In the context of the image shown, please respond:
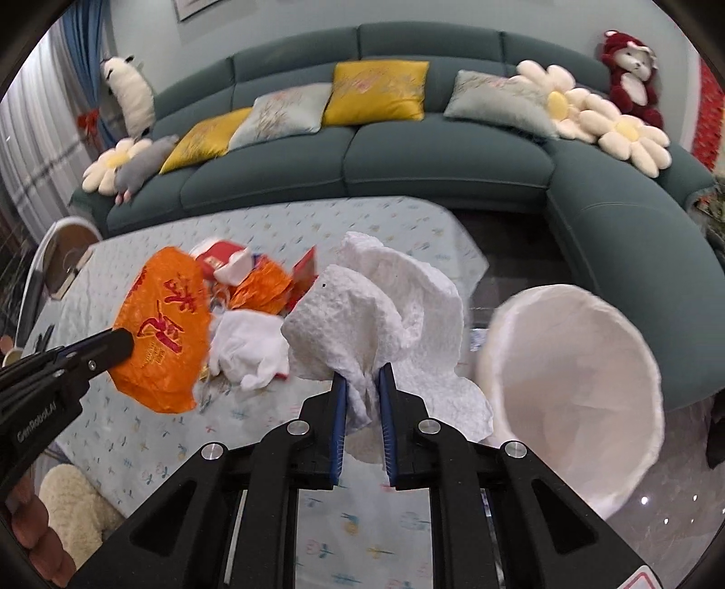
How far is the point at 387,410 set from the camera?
8.7cm

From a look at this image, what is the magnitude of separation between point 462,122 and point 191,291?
1027 mm

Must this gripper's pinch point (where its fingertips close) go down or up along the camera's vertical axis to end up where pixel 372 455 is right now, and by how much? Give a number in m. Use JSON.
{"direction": "down", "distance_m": 0.037}

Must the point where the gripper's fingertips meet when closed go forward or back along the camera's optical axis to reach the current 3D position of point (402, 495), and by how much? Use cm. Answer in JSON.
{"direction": "forward", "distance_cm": 6.6}

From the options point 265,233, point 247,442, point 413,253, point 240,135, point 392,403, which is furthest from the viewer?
point 240,135

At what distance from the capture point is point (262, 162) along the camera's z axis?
33.44 inches

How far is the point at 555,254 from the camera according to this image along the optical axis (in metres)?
0.93

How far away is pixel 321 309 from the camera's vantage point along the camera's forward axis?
0.372ft

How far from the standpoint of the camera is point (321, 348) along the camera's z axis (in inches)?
4.43

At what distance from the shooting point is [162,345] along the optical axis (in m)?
0.14

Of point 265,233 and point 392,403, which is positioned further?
point 265,233

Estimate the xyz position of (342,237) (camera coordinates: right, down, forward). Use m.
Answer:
(-0.033, -0.102, 0.416)

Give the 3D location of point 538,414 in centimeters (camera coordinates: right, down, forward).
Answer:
(30.0, 18.8, 38.9)

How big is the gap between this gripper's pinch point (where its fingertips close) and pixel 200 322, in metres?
0.14

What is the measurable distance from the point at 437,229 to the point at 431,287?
0.30 meters

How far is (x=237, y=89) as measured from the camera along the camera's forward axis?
3.558 ft

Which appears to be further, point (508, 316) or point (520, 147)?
point (520, 147)

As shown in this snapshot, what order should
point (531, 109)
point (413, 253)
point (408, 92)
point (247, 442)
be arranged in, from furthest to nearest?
point (408, 92)
point (531, 109)
point (413, 253)
point (247, 442)

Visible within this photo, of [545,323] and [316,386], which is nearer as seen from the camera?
[316,386]

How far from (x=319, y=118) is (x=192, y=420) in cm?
110.1

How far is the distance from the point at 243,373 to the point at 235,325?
0.05 meters

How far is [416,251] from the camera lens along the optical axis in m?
0.38

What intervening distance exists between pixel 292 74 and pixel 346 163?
0.81 metres

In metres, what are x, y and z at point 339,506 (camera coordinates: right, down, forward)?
(-0.021, 0.172, 0.195)

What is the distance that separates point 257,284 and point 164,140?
1.50 meters

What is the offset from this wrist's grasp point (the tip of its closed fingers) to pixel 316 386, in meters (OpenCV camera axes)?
(-0.049, 0.046, 0.143)

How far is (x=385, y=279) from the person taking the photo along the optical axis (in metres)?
0.13
